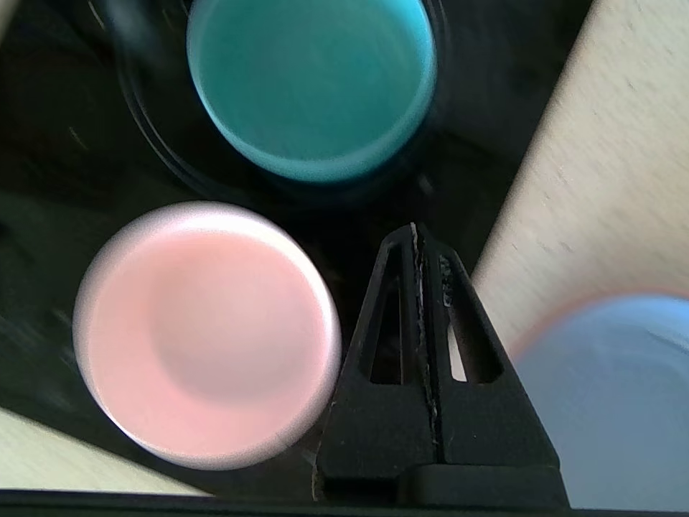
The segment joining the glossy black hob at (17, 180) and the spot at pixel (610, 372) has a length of 36.4 cm.
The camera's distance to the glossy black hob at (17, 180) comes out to 27.0 cm.
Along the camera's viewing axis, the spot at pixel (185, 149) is 27.5 cm out.
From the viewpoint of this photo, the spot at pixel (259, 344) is 25.8 cm away.
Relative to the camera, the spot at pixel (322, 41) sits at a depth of 25.7 cm.
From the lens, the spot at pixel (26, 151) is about 27.3 cm away.
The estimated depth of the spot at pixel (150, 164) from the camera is 27.4 cm.
